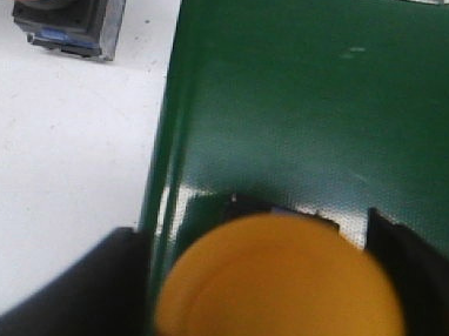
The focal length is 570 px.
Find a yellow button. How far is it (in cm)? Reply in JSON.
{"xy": [277, 318], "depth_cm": 8.8}
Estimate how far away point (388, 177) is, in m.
0.167
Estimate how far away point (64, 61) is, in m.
0.243
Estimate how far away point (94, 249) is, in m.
0.105
